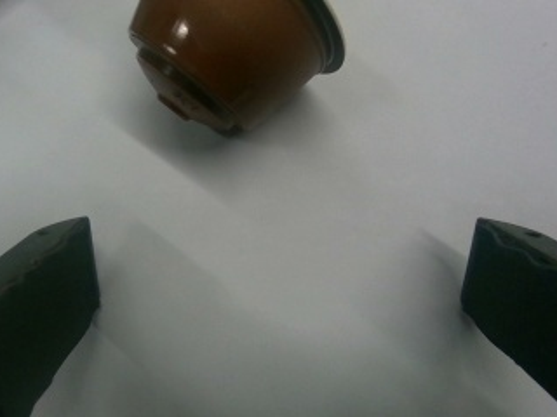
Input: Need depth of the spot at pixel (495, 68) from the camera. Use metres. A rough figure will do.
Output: about 0.13 m
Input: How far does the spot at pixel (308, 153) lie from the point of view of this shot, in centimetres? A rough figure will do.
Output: about 11 cm
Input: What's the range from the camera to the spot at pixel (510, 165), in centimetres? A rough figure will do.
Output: about 12 cm
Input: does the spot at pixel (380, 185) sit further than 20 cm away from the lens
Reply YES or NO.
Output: NO
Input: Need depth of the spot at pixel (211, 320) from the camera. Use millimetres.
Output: about 95 mm
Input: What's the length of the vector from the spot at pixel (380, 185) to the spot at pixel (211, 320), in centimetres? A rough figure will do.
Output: about 6 cm
